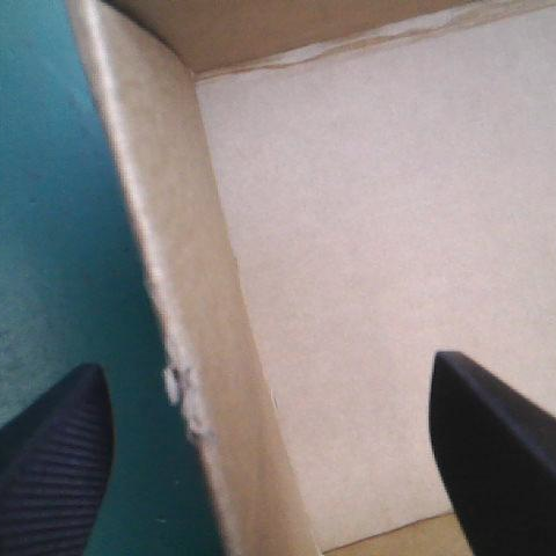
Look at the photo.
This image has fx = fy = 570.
Depth to the box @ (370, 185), please.
Around 189mm.
I'd like to know the vertical offset, gripper frame, from my fingers' line to the box.
Up by 25mm.
My fingers vs the box: how far apart, left to right?
Right by 34mm.
